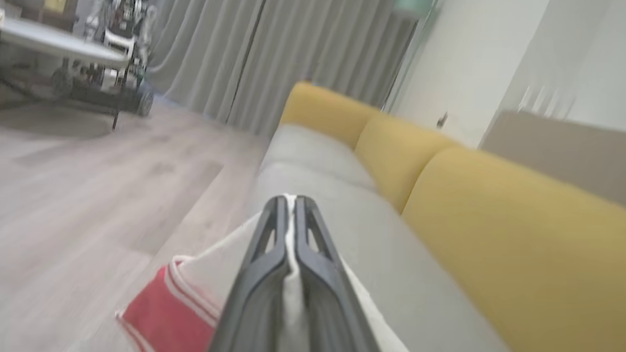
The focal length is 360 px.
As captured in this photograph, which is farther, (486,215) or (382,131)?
(382,131)

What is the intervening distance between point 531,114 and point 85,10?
319.8cm

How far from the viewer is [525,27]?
5.482 feet

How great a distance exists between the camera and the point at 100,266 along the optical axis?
3.228ft

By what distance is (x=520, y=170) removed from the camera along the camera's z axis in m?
1.078

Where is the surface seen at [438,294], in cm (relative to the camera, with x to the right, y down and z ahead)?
(27.4, 26.0, 81.4)

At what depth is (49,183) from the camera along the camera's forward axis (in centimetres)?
125.5

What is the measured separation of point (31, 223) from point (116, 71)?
1553 mm

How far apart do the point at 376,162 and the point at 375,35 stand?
1761 millimetres

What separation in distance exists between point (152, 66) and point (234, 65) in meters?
0.798

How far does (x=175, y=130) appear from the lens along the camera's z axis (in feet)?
8.132

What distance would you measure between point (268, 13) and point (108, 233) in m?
2.667

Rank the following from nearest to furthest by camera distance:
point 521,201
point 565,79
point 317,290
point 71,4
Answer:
point 317,290
point 521,201
point 565,79
point 71,4

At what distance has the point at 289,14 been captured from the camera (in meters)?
3.176

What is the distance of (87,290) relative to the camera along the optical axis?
894mm

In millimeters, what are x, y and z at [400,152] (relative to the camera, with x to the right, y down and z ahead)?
(429, -120, 1770)

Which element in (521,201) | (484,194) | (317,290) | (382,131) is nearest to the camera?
(317,290)

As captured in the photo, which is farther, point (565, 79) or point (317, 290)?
point (565, 79)

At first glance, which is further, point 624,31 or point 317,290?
point 624,31

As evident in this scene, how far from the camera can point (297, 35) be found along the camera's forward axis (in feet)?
10.590

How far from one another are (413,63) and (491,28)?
42.22 inches

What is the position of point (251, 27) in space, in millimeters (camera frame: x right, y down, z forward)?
(-578, -1394, 3174)

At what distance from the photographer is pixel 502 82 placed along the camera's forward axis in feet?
5.653
